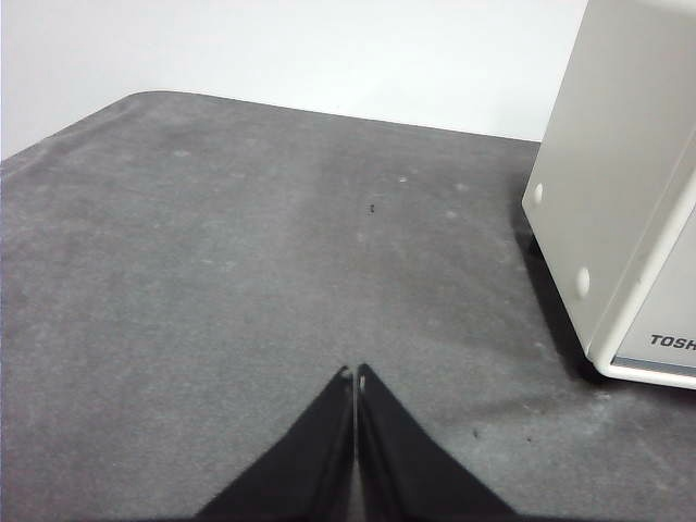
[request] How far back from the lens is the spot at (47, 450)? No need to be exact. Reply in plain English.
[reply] Around 219 millimetres.
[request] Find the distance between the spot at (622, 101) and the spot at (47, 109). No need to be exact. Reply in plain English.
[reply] I'd say 714 millimetres.
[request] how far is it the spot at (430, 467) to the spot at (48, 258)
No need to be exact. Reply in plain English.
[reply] That's roughly 341 millimetres.
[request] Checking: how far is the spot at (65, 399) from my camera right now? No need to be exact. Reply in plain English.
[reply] About 243 millimetres.
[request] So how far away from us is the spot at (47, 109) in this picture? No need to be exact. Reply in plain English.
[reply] Around 683 millimetres.
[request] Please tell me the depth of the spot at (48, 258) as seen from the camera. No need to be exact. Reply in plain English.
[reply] 335 millimetres from the camera.
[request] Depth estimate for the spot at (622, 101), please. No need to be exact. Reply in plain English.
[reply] Close to 273 millimetres.
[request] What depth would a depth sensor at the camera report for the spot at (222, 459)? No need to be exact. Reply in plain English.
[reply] Somewhere near 226 millimetres.
